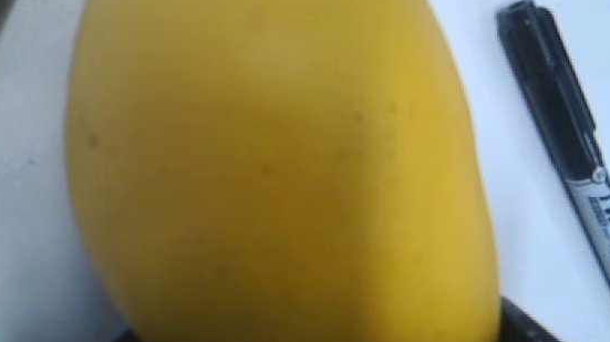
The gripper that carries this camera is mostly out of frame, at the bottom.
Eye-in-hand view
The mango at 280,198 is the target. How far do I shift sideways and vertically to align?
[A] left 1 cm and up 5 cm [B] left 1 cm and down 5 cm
A
